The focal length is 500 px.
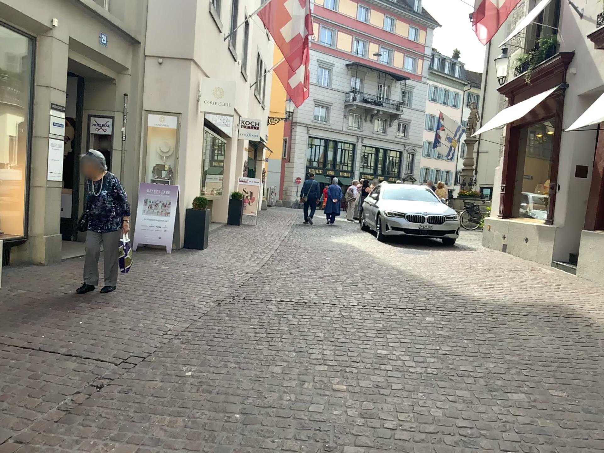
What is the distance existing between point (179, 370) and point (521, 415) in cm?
216

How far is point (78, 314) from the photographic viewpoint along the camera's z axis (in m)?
4.50

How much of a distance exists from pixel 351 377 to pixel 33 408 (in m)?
1.92

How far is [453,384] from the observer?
328cm

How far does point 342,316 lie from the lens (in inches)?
193

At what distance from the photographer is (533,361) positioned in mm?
3746

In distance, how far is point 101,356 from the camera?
3.61 meters

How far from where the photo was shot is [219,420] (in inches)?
107

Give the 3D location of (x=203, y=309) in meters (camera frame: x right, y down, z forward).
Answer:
(-0.94, 0.82, 5.00)

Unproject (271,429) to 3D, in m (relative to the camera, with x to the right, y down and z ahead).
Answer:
(-0.14, 1.06, 2.63)

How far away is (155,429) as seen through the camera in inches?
103

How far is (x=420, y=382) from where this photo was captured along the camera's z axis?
3.31 meters

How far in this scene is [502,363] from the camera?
12.1 feet

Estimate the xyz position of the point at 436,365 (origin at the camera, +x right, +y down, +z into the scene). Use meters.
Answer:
(1.00, 1.00, 3.62)
